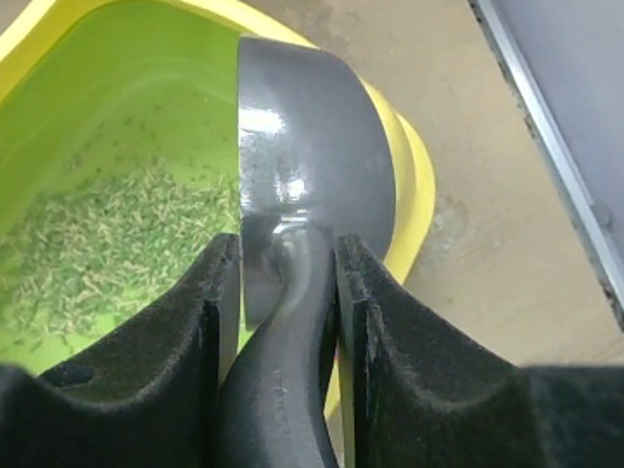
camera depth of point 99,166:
19.4 in
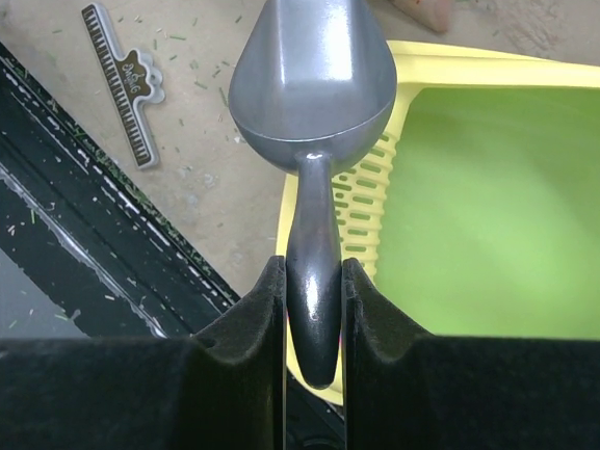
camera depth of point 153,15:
14.6 in
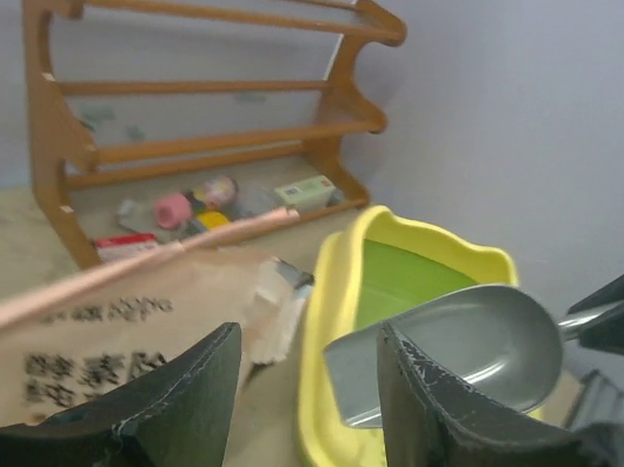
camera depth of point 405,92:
32.7 in
